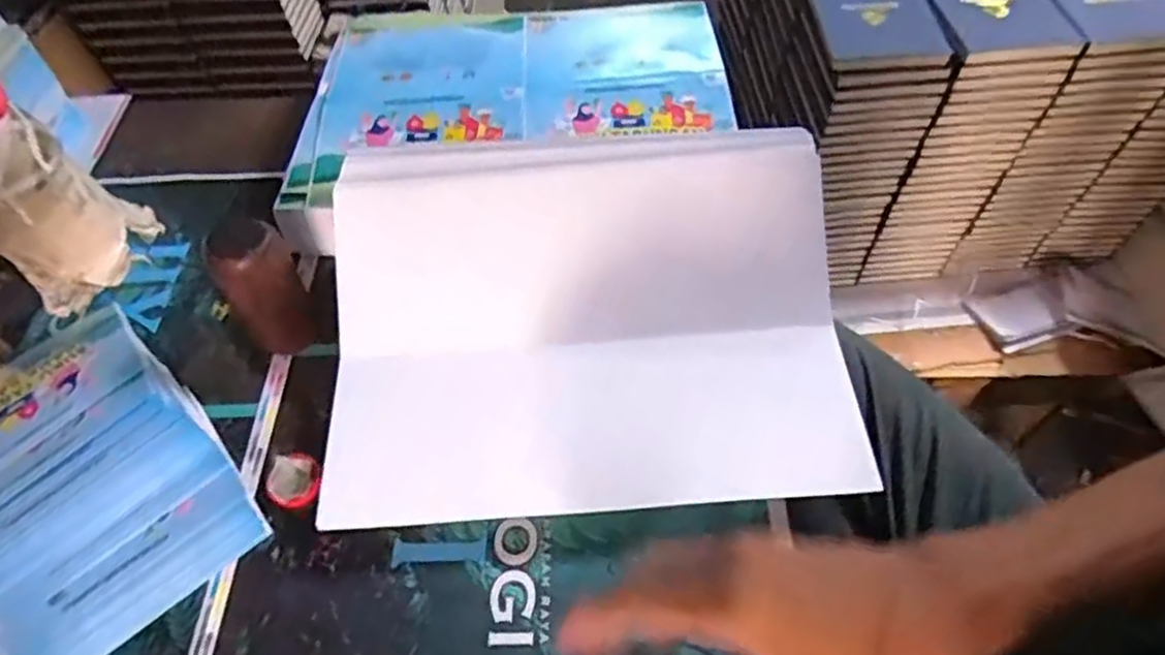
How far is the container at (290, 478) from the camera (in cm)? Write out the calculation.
Endpoints: (293, 452), (293, 510)
Actual size ≈ 3.5 cm
Size in the image = 510 - 452 = 58 px
Focal length ≈ 700 px
Depth = focal length · actual size / size in the image = 700 · 3.5 / 58 = 42.2 cm
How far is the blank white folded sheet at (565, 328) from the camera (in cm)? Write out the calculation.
Endpoints: (315, 520), (882, 488)
Actual size ≈ 36.0 cm
Size in the image = √((882 - 315)² + (520 - 488)²) = 568 px
Depth = focal length · actual size / size in the image = 700 · 36.0 / 568 = 44.4 cm
